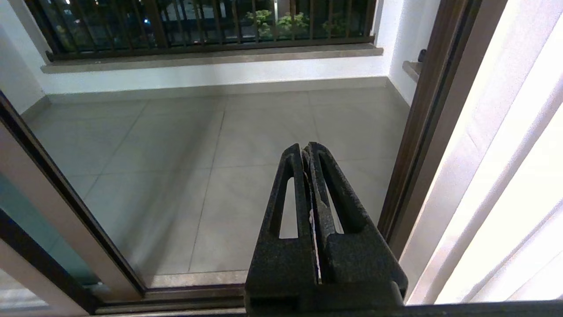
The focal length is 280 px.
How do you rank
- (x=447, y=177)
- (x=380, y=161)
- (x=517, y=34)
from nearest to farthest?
(x=517, y=34) < (x=447, y=177) < (x=380, y=161)

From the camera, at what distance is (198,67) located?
205.9cm

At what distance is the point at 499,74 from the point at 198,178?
4.311 feet

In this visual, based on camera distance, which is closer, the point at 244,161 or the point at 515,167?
the point at 515,167

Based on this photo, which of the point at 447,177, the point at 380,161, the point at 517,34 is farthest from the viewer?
the point at 380,161

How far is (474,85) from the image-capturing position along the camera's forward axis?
1.132ft

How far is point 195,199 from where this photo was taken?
4.360 ft

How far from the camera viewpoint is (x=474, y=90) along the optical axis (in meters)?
0.349

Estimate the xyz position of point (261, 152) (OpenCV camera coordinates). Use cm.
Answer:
(-10.7, -4.4, 155.2)

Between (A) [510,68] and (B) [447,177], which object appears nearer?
(A) [510,68]

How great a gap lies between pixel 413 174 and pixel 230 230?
34.96 inches

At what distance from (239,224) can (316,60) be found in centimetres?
135.8

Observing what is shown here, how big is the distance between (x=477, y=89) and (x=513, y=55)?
54 millimetres

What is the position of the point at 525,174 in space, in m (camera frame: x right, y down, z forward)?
(0.289, 0.015, 0.324)

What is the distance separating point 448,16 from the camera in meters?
0.358

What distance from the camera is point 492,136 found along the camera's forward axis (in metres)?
0.337

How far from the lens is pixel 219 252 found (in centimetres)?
114.3

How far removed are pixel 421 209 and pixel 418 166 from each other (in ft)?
0.253

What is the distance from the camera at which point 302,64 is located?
2.050m

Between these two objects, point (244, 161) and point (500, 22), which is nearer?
point (500, 22)

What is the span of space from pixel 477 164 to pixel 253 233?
3.148 feet

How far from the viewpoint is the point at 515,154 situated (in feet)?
1.071

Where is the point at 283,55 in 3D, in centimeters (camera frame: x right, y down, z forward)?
(2.3, -76.9, 204.3)
